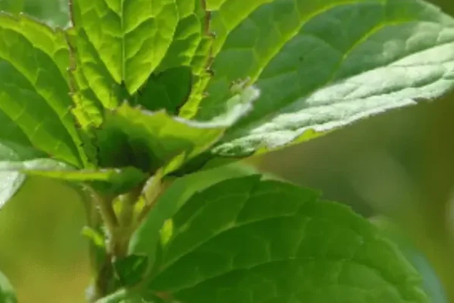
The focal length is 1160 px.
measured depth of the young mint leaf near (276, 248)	0.141 metres.
